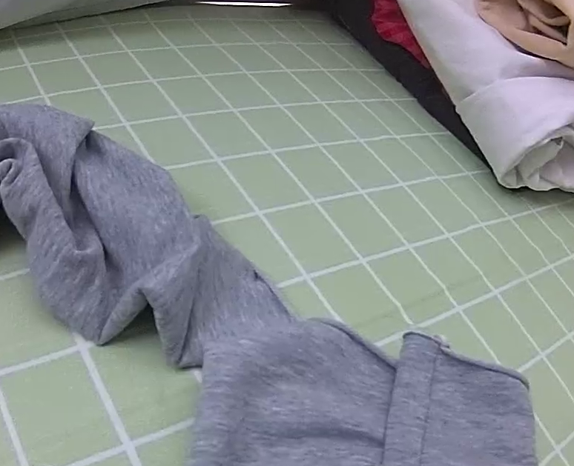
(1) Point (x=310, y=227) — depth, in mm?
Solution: about 308 millimetres
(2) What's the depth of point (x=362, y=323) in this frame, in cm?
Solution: about 27.0 centimetres
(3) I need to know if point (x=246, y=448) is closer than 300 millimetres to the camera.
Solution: yep
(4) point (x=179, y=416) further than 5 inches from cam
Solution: yep
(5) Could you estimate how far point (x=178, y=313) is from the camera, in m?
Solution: about 0.214 metres
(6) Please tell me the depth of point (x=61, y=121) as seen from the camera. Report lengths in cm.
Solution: about 24.9 centimetres
